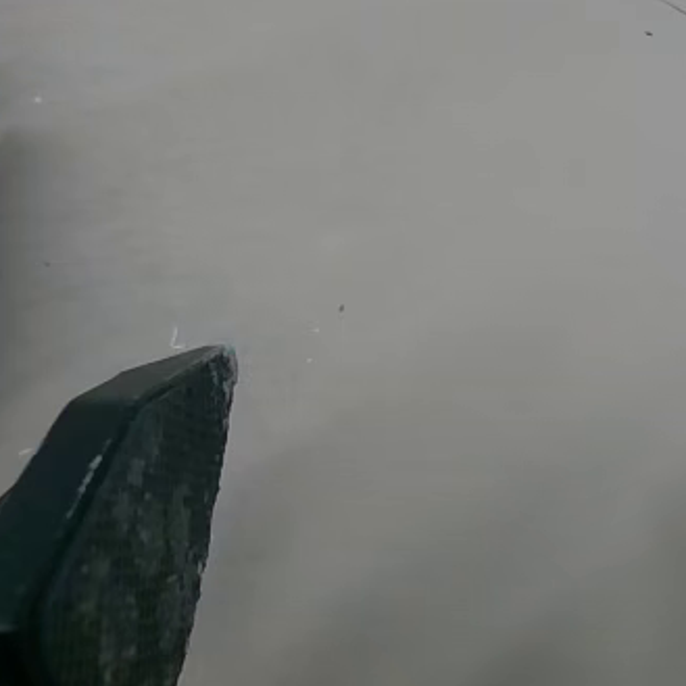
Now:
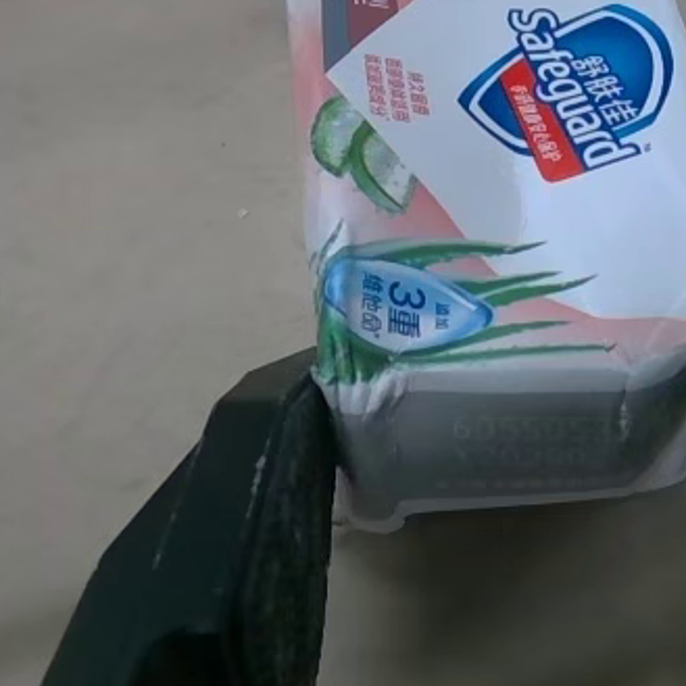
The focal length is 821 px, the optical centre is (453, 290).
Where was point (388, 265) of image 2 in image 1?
out of view
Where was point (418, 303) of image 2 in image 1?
out of view
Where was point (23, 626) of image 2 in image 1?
out of view
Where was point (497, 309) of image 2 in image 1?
out of view
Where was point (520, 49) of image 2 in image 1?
out of view
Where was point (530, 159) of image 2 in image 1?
out of view
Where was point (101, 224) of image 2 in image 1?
out of view
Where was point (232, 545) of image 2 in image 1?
on the gripper
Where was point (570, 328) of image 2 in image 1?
out of view
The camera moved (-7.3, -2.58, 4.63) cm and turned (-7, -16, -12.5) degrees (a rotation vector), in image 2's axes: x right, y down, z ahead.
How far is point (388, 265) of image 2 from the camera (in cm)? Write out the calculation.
Match in image 1: out of view, so can't triangulate
Estimated depth ≈ 9.3 cm
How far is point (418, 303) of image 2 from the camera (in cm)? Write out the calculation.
Match in image 1: out of view, so can't triangulate
Estimated depth ≈ 8.9 cm
